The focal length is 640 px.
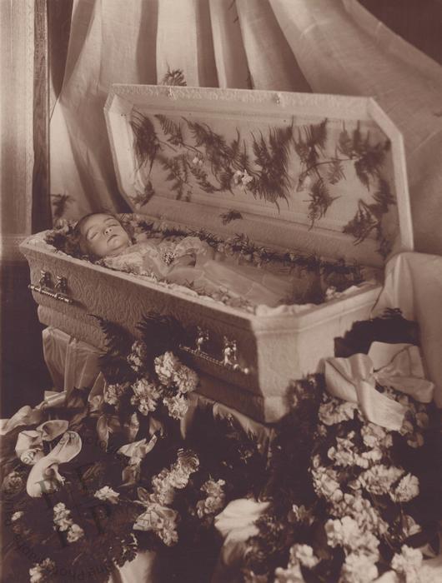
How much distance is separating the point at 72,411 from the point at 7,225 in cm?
135

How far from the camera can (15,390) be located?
2.83 metres

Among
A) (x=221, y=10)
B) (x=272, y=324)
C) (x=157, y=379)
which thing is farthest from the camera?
(x=221, y=10)

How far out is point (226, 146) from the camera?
246cm

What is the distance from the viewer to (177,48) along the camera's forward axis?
261cm

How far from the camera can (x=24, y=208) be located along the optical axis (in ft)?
10.8

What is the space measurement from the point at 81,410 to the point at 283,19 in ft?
5.12

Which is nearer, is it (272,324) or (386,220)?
(272,324)

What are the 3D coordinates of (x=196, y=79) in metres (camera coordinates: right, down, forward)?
(-0.10, -0.88, 2.65)

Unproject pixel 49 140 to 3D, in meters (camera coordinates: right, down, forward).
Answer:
(-0.86, -0.76, 3.19)

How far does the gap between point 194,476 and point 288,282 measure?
2.53 feet

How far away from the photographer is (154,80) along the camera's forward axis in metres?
2.85

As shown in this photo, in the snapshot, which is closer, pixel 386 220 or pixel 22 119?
pixel 386 220

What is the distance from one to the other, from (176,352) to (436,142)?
3.40 ft

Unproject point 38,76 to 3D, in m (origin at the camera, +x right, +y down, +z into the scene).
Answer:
(-0.88, -1.05, 3.08)

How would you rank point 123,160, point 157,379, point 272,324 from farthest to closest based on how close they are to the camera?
1. point 123,160
2. point 157,379
3. point 272,324

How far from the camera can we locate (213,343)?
188 centimetres

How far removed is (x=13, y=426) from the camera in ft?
8.05

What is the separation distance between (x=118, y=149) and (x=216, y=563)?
1.83 meters

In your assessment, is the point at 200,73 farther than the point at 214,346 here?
Yes

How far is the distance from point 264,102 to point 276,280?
24.4 inches

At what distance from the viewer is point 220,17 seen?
7.93 feet

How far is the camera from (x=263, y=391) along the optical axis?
70.4 inches
